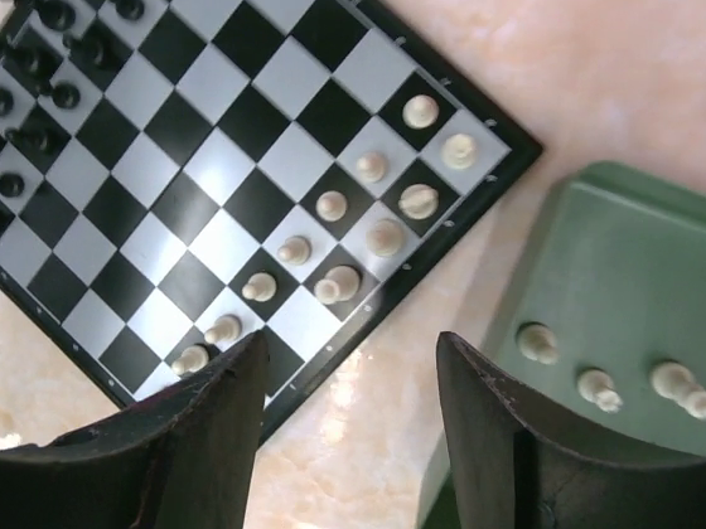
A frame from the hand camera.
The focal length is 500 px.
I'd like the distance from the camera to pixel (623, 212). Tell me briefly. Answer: Roughly 0.256 m from the viewpoint.
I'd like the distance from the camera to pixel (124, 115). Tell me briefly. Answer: Roughly 0.287 m from the viewpoint.
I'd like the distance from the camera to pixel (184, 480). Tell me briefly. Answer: Roughly 0.076 m from the viewpoint.
